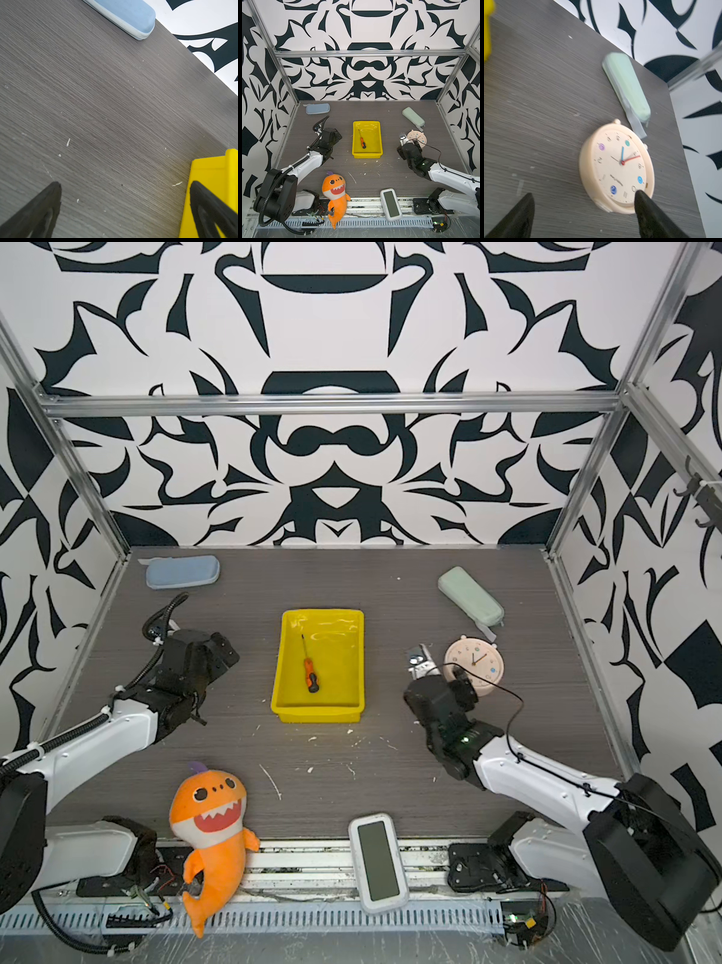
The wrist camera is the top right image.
> What depth would a depth sensor at the camera report for the surface at (657, 87) in cm? Format: JSON
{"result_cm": 45.8}
> Compare the depth of the surface at (596, 48) and the cream clock at pixel (620, 171); which is closer to the camera? Format: JSON
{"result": "cream clock at pixel (620, 171)"}
> Which lies at a shorter distance from the camera: the surface at (517, 17) or the surface at (714, 110)? Format: JSON
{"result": "surface at (517, 17)"}
> How far away does the surface at (716, 141) sit from the point where this was shot in cm? Format: JSON
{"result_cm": 41.8}
> I'd like the distance from the camera to the surface at (586, 62). Report lengths in cm. Format: JSON
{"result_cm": 30.9}
